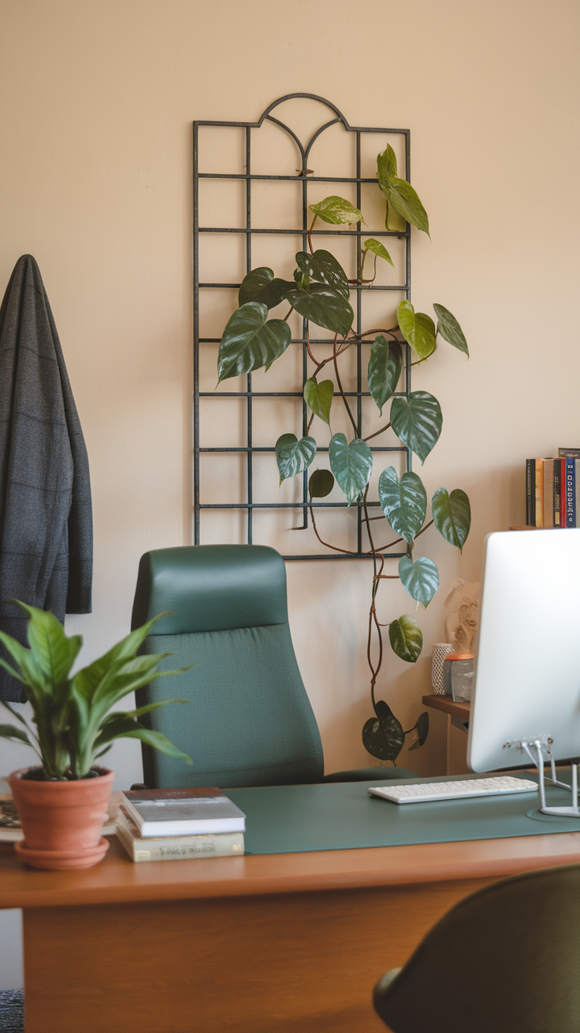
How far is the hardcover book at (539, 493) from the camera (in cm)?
290.0
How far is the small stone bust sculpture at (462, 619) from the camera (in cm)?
292.8
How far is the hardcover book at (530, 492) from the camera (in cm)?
292.2
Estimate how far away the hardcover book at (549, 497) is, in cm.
287.5
